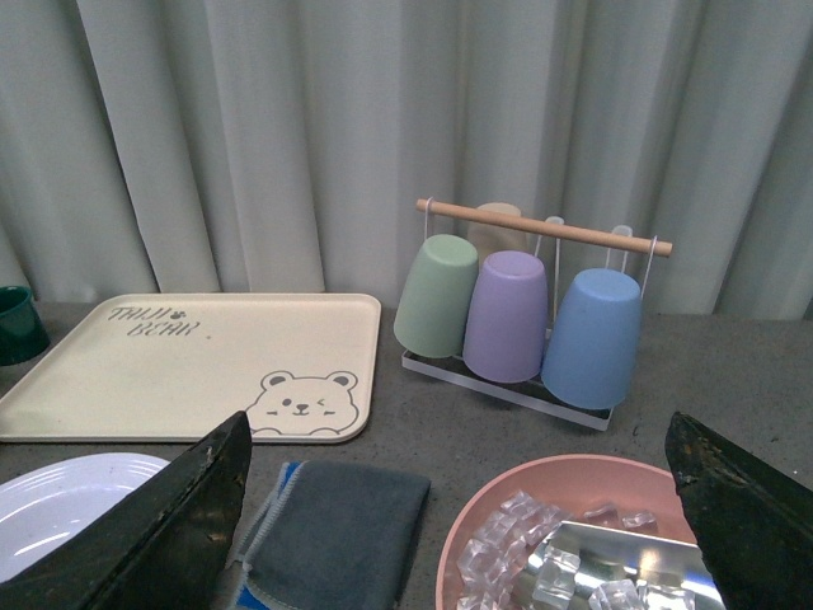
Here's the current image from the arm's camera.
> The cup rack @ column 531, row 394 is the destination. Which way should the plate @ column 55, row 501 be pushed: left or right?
Right.
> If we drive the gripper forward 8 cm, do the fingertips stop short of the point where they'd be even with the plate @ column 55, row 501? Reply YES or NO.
YES.
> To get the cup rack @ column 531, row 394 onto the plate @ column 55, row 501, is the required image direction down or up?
Down.
